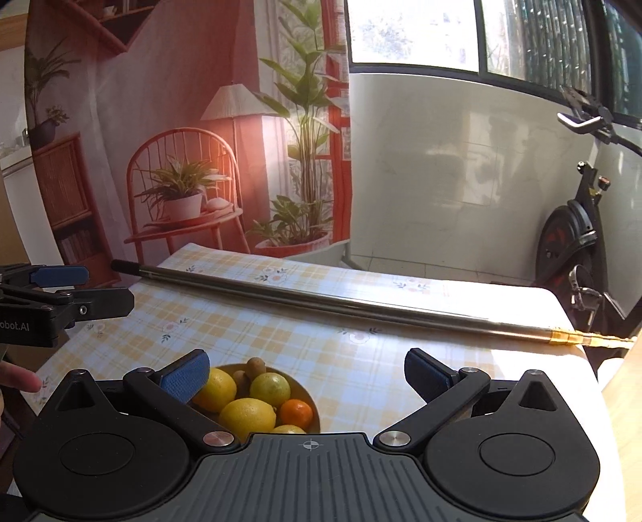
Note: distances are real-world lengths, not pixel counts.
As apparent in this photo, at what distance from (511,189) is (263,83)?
1.23m

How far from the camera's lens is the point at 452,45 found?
1014mm

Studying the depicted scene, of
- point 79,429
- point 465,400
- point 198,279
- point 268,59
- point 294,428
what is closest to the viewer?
point 79,429

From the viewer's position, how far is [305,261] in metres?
1.34

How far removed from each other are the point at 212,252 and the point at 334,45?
37.50 inches

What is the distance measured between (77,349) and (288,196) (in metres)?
0.95

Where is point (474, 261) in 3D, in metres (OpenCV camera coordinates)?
(0.902, -0.105, 1.451)

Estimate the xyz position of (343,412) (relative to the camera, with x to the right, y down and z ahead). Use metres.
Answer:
(0.043, 0.162, 0.341)

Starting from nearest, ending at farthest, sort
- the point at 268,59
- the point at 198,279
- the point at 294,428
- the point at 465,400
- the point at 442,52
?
the point at 465,400, the point at 294,428, the point at 198,279, the point at 268,59, the point at 442,52

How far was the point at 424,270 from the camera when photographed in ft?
5.03

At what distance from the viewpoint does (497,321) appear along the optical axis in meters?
0.41

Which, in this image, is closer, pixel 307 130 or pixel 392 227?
pixel 307 130

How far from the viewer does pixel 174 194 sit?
965mm

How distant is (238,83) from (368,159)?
745mm

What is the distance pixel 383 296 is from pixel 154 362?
414mm

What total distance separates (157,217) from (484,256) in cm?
156.7

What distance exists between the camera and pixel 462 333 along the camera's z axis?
434 millimetres

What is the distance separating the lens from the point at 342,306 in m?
0.49

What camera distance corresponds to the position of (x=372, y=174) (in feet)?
4.60

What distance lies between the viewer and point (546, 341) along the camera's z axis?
37.5 centimetres

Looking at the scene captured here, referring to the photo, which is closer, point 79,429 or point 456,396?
point 79,429

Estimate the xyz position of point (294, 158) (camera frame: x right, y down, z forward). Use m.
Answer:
(-0.053, -0.477, 1.108)

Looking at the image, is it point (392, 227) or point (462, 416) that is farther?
point (392, 227)
